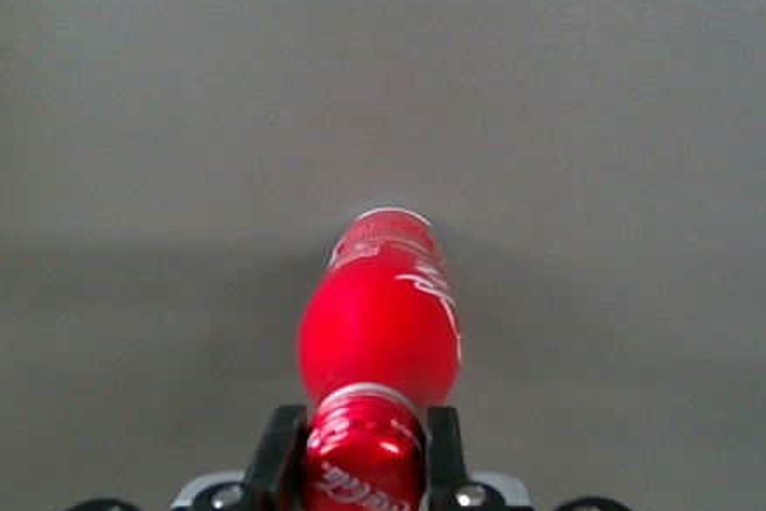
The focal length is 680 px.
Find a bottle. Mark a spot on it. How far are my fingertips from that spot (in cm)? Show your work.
Where the fingertips would meet: at (356, 444), depth ≈ 15.5 cm
Bottle: at (381, 333), depth ≈ 17.0 cm
Forward = object depth - fingertip depth = 17.0 - 15.5 = 1.5 cm
Right of the fingertips ≈ 0.5 cm
Down from the fingertips ≈ -2.3 cm
Straight-line distance = √(forward² + right² + down²) = √(1.5² + 0.5² + (-2.3)²) = 2.8 cm
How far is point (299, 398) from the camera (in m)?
0.326
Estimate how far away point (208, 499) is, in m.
0.110
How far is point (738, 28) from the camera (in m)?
0.296
